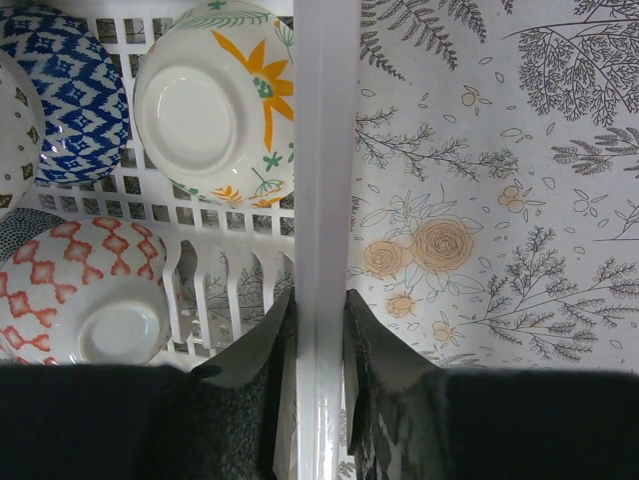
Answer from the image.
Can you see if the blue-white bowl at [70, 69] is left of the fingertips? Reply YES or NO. YES
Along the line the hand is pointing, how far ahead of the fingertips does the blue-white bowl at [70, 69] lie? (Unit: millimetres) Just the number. 148
